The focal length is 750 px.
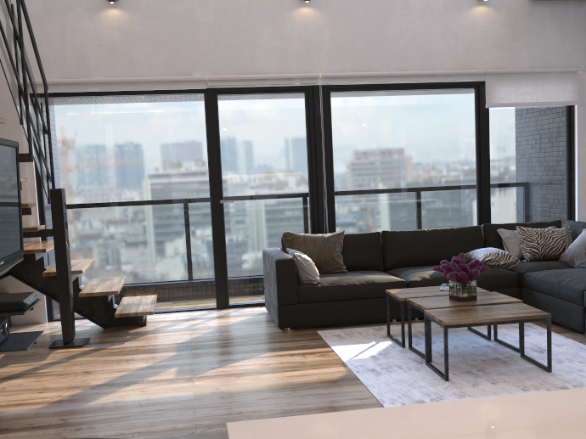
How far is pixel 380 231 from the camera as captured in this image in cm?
731

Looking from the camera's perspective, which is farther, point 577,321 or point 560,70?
point 560,70

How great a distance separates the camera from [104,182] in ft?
22.6

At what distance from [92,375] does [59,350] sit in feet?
3.02

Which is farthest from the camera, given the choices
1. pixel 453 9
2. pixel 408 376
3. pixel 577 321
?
pixel 453 9

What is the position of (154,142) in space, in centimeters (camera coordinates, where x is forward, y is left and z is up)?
(694, 126, 70)

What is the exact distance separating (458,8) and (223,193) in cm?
283

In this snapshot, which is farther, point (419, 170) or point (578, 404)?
point (419, 170)

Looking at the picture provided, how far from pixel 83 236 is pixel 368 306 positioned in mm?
2717

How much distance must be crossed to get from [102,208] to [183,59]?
153cm

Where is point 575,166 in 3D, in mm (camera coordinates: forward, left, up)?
(7522, -2831, 536)

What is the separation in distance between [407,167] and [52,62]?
133 inches

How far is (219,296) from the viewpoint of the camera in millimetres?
7085

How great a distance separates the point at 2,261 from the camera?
14.2 ft

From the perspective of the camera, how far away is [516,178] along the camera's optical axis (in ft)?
24.6

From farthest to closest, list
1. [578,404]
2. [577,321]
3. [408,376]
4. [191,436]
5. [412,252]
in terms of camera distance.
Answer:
[412,252]
[577,321]
[408,376]
[191,436]
[578,404]

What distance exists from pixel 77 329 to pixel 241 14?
10.4 ft

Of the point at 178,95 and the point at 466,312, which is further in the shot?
the point at 178,95

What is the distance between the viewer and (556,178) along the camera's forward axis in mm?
7552

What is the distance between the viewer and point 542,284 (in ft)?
19.0

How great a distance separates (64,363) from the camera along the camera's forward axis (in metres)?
5.23

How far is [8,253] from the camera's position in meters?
4.51

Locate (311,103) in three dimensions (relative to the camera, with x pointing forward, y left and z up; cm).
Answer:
(712, -17, 109)
